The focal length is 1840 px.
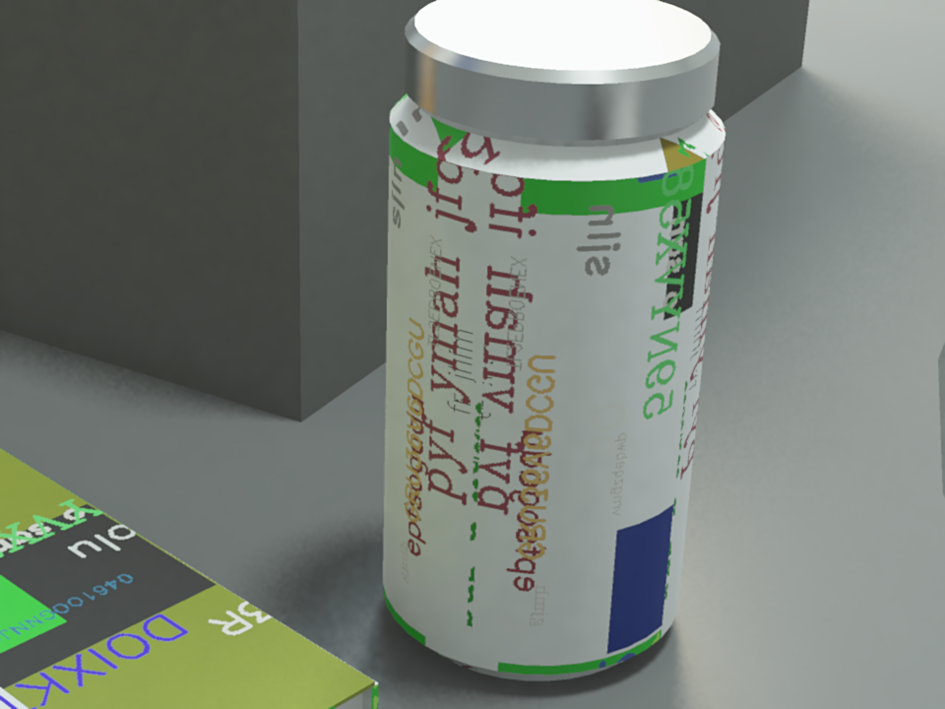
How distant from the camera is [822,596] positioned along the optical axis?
0.44 meters

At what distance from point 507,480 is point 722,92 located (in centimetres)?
39.8

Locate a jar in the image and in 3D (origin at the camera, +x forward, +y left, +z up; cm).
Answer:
(545, 327), at (35.8, -1.4, 0.5)

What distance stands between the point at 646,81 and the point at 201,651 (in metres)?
0.15

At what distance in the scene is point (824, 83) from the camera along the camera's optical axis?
801 mm

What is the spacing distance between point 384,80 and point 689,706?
0.20 metres

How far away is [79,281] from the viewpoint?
527mm

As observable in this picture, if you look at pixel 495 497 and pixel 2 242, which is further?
pixel 2 242

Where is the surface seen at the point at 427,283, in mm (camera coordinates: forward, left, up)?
(366, 9, 14)

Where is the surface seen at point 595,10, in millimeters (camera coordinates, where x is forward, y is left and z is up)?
(377, -25, 71)

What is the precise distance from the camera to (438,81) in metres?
0.35

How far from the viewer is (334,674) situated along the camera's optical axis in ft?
1.22

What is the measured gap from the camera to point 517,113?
34.3 cm

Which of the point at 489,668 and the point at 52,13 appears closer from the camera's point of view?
the point at 489,668

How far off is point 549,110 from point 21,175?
0.23 metres

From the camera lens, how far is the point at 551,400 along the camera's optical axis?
1.198ft

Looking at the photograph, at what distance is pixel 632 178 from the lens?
347mm

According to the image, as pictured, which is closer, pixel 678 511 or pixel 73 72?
pixel 678 511
